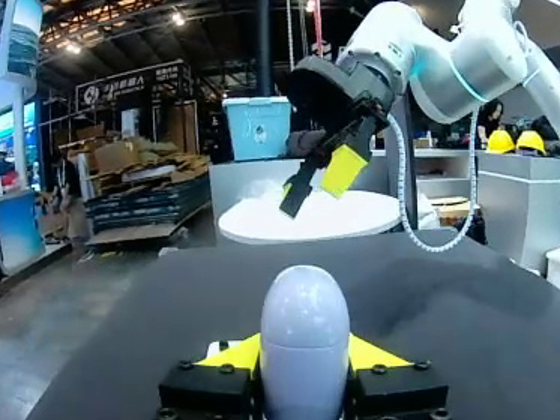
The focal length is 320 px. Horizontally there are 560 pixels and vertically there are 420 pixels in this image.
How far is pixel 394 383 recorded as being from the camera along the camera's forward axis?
2.73 inches

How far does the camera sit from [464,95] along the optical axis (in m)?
0.344

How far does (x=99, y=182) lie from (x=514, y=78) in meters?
3.303

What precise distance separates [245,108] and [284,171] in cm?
37.5

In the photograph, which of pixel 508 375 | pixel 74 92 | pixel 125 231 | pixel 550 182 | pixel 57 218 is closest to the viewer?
pixel 508 375

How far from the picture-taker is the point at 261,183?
1373 mm

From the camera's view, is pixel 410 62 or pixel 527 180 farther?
pixel 527 180

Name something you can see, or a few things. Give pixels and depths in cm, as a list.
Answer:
- seemingly closed earbud case (304,323): 7.5 cm

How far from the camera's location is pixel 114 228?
9.451 ft

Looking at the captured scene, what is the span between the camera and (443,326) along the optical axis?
0.312m

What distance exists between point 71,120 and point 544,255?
270.60 inches

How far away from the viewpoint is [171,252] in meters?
0.662

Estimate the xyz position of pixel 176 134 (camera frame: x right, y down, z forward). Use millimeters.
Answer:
(-1755, -1275, 5035)

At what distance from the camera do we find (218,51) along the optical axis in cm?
568.9

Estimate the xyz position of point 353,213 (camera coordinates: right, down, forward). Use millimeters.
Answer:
(227, 11, 960)

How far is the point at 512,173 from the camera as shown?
1.586 metres

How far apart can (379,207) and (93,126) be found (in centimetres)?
556.3

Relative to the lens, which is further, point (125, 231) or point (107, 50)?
point (107, 50)
